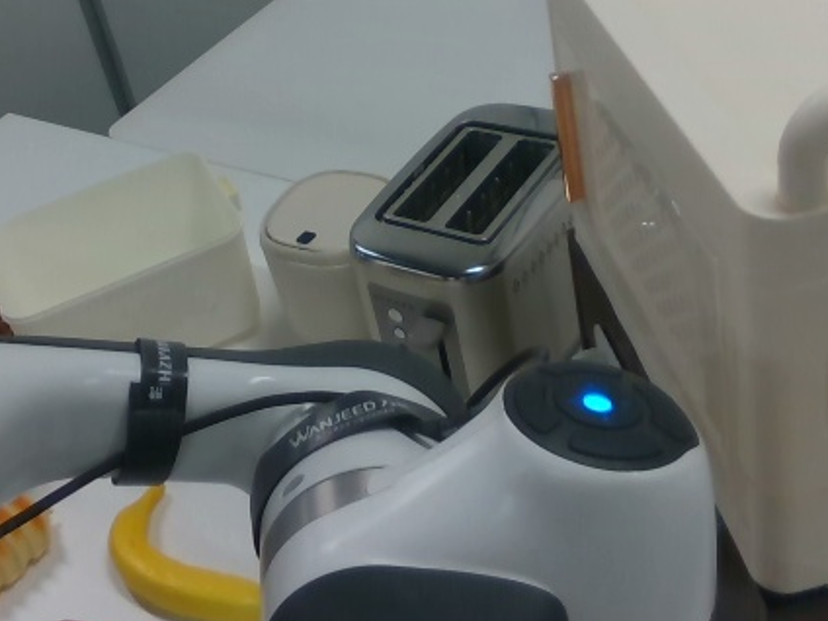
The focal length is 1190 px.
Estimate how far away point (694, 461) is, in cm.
42.8
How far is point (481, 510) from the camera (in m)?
0.426
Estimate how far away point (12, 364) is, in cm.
48.6
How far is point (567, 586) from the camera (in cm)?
42.6
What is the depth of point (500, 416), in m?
0.440
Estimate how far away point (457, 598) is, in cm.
42.0
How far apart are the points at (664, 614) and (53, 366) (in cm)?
25.9
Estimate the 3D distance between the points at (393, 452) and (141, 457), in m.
0.119
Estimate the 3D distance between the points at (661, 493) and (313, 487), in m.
0.134
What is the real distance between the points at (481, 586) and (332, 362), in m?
0.141
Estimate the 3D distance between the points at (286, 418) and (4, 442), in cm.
12.1
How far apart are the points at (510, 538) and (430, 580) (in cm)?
3.2
